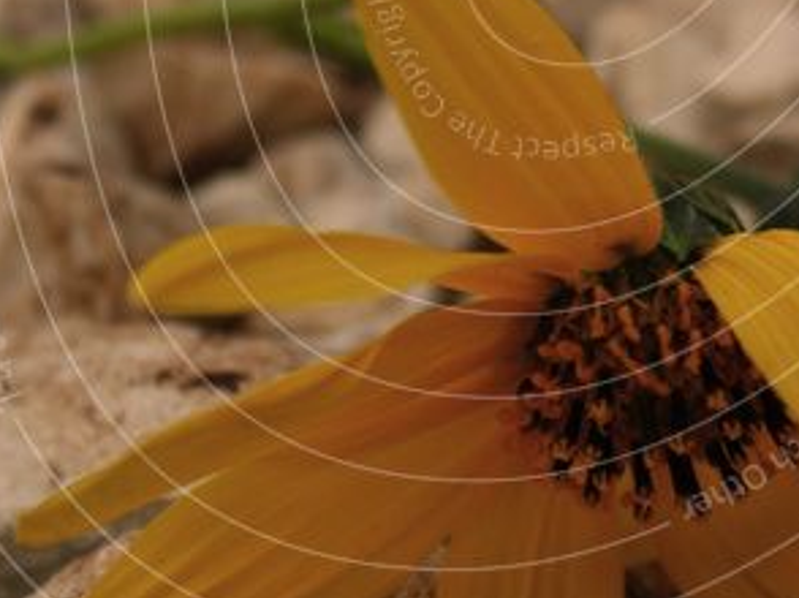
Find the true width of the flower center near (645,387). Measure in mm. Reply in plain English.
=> The physical width of the flower center near (645,387) comes out to 14 mm.
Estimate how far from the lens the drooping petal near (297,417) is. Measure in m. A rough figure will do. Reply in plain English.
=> The estimated depth of the drooping petal near (297,417) from the camera is 0.17 m.
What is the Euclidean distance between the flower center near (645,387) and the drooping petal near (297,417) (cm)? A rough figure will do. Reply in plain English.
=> The flower center near (645,387) and the drooping petal near (297,417) are 2 cm apart.
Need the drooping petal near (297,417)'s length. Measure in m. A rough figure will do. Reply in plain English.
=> Judging from the image, the drooping petal near (297,417) is about 0.03 m long.
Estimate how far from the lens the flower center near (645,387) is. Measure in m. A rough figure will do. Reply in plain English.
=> The distance between the lens and the flower center near (645,387) is 0.17 m.
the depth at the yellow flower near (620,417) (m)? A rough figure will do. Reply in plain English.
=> Relative to the camera, the yellow flower near (620,417) sits at a depth of 0.17 m.
